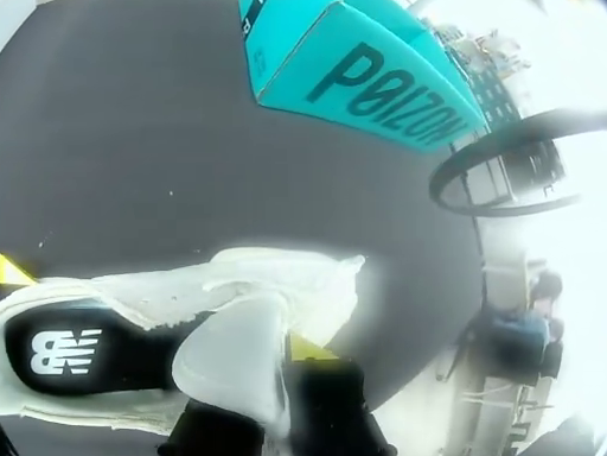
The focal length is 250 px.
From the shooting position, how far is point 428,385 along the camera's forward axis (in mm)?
1534

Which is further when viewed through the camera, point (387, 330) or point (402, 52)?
point (387, 330)

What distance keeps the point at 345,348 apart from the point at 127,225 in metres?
0.251

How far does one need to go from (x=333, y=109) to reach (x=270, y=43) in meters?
0.119

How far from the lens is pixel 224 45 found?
0.260 m

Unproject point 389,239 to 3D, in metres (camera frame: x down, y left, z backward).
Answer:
(0.015, -0.120, -0.335)

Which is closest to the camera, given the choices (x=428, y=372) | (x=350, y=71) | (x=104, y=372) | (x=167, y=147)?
(x=104, y=372)

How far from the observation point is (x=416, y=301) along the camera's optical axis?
1.141 feet

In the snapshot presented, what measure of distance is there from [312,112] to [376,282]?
8.99 inches

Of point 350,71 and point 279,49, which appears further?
point 350,71

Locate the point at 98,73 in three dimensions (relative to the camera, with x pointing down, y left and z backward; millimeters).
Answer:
(-175, 215, -162)

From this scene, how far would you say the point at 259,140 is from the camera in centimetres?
25.2

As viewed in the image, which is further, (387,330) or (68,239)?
(387,330)

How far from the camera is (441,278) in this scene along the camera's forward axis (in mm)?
409

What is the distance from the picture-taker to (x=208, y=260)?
0.649 feet

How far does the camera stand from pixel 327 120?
322 millimetres

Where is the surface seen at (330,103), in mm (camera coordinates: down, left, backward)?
(-154, -35, -284)

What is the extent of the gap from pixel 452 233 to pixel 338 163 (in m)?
0.335

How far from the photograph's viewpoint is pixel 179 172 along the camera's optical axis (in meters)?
0.199

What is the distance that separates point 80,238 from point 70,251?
14mm

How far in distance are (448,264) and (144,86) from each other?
0.561 m

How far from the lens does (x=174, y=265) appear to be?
182 millimetres

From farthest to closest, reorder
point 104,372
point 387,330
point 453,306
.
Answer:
point 453,306, point 387,330, point 104,372
